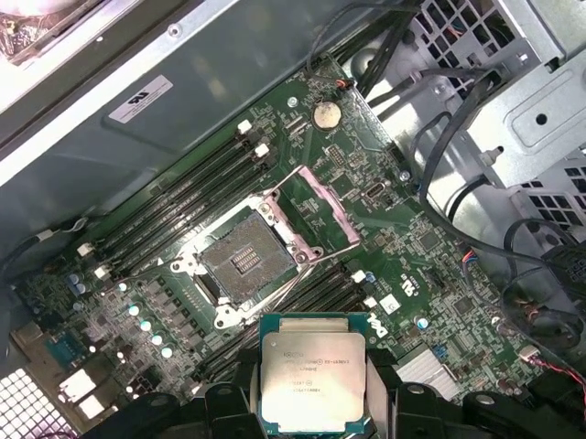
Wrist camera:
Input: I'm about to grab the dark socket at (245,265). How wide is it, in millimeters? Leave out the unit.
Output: 58
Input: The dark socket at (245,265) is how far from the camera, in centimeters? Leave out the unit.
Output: 27.9
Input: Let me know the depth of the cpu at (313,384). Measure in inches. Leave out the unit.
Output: 5.7
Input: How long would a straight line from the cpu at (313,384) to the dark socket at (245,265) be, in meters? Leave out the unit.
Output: 0.146
